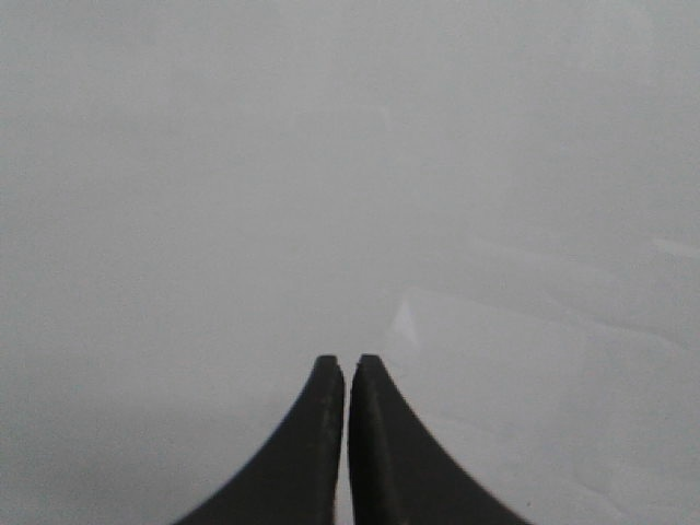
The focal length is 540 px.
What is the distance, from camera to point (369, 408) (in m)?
0.09

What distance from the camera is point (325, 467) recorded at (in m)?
0.07

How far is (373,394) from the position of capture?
0.311 ft

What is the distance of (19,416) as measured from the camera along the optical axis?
232 mm

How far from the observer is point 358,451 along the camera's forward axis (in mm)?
98

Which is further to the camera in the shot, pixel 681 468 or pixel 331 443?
pixel 681 468

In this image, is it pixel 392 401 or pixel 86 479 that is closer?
pixel 392 401

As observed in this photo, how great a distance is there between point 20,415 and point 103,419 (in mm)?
36

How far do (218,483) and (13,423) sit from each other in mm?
91

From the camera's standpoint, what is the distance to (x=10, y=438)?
23.0cm

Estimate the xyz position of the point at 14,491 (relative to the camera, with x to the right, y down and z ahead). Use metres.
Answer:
(-0.139, 0.104, 0.225)

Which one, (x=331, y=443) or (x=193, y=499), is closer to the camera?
(x=331, y=443)

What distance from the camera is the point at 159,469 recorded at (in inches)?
9.00

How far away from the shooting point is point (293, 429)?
0.08 metres

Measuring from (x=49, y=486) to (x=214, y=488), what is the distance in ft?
0.23

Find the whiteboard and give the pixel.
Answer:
(351, 164)

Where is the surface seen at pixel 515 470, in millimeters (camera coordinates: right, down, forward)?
(65, 91, 215)

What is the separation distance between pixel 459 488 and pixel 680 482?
183 millimetres
